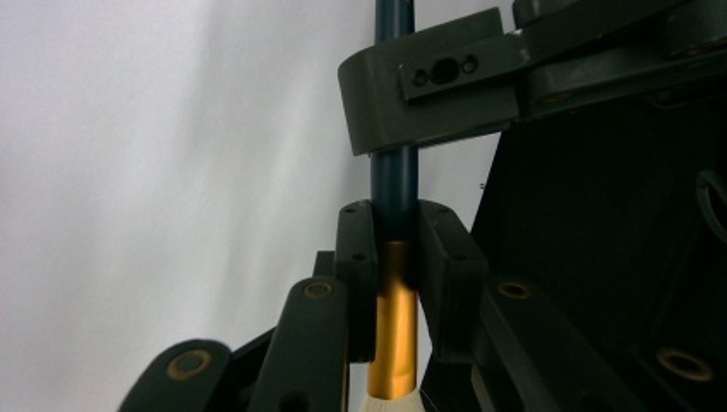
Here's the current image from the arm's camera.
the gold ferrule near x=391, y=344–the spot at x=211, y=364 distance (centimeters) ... 5.1
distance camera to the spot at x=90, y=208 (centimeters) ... 14.5
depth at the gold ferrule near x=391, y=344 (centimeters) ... 9.4
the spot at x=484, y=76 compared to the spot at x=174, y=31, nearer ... spot at x=484, y=76
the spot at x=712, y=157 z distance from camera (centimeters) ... 23.8
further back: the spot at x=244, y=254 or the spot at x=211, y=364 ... spot at x=244, y=254
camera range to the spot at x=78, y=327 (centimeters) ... 14.9
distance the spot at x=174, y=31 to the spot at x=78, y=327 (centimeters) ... 12.4
